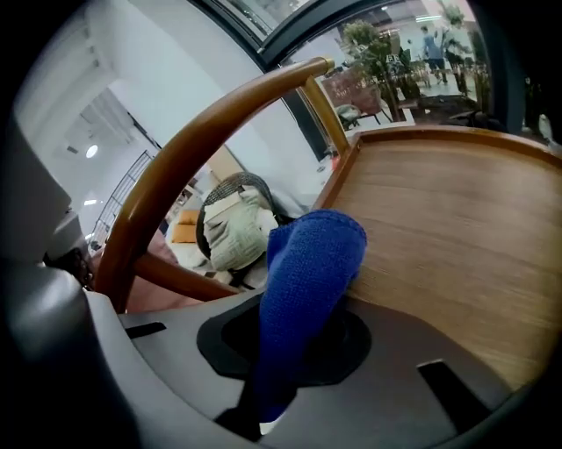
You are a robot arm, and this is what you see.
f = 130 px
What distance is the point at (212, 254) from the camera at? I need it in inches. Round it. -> 24 in
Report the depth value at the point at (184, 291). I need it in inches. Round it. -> 3 in
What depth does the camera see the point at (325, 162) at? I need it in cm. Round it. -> 71 cm
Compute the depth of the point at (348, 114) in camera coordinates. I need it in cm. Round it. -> 92 cm
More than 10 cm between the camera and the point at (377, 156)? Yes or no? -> yes
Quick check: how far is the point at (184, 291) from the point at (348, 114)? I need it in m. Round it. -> 1.48 m
